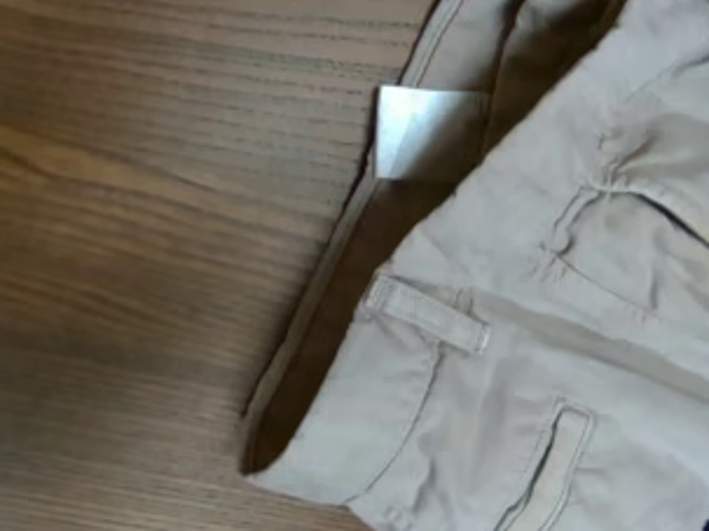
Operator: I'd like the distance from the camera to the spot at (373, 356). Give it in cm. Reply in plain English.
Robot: Along the camera's viewing axis, the spot at (373, 356) is 26.0 cm out.
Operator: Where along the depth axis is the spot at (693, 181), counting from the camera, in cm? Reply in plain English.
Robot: Looking through the camera, the spot at (693, 181) is about 27.5 cm away.
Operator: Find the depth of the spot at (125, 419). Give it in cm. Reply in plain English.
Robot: Seen from the camera, the spot at (125, 419) lies at a depth of 30.0 cm.
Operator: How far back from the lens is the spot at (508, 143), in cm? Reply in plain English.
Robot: The spot at (508, 143) sits 24.6 cm from the camera.
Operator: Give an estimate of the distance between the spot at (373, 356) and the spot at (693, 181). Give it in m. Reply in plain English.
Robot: The straight-line distance between the spot at (373, 356) and the spot at (693, 181) is 0.131 m.
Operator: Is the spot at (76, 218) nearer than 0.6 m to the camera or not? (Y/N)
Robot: Y
